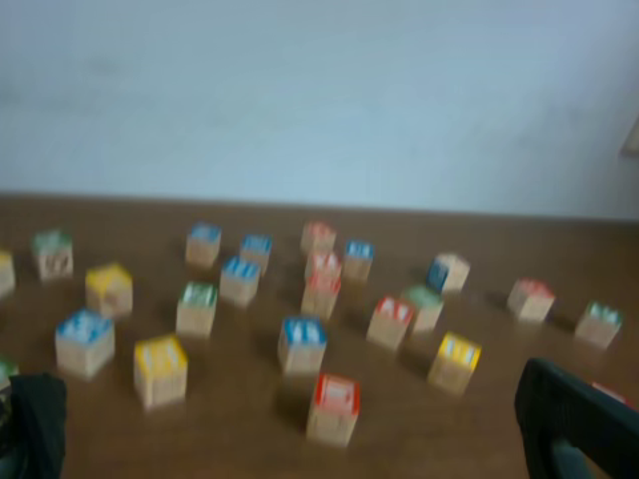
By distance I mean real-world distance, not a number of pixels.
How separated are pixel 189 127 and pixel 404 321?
1.232 feet

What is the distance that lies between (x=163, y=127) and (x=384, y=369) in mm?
410

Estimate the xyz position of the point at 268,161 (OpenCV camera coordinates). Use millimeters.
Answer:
(-76, -113, 627)

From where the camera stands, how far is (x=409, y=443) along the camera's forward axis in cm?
31.8

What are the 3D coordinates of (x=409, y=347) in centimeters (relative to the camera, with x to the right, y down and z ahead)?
(8.3, 10.2, 41.7)

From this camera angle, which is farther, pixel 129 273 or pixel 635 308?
pixel 635 308

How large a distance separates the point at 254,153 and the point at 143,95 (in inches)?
6.59

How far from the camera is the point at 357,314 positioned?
1.470 feet

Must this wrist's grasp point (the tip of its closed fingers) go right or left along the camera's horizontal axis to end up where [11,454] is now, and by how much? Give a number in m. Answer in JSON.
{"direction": "left", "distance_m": 0.045}

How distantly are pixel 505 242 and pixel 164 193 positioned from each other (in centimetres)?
52.2

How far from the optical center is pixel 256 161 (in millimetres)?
621

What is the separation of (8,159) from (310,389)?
478 mm

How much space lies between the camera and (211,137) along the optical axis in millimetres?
584

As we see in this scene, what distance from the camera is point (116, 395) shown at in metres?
0.296

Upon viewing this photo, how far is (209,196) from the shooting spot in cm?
62.4

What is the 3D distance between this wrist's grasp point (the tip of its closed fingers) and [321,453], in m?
0.228

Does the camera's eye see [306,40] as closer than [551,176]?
Yes

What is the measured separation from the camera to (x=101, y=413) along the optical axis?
0.280 metres

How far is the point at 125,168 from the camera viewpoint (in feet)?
1.855

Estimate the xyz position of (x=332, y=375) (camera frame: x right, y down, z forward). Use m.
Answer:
(0.010, 0.114, 0.362)

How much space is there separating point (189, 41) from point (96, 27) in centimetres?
10.7

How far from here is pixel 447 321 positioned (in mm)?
470

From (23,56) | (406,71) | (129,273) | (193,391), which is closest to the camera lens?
(193,391)

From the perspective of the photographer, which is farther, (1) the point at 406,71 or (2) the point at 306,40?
(1) the point at 406,71

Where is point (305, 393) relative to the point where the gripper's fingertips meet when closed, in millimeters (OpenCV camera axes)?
(-1, 87, 244)

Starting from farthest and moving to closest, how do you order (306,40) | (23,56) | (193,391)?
(306,40)
(23,56)
(193,391)

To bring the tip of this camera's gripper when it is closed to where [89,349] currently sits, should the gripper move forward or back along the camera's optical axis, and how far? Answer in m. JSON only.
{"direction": "forward", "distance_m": 0.201}
